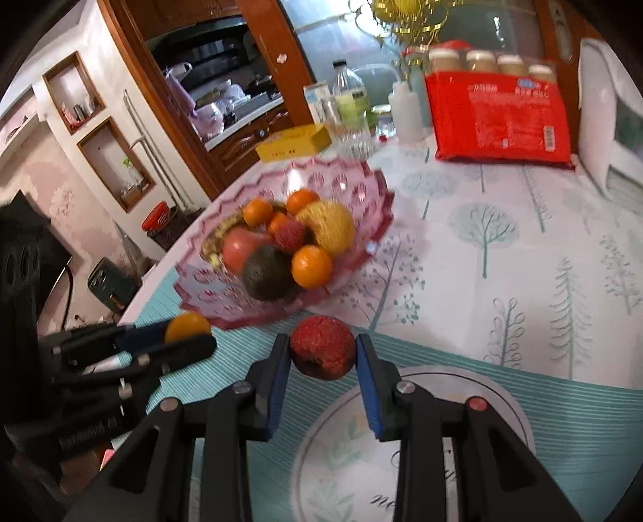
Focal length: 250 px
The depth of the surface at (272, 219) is 309 millimetres.
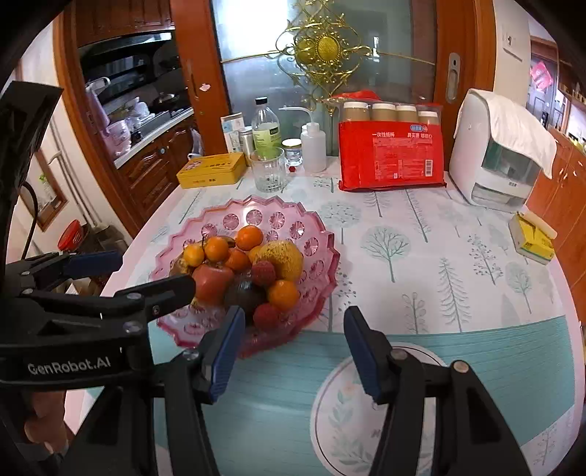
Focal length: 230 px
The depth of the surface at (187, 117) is 1437 millimetres.
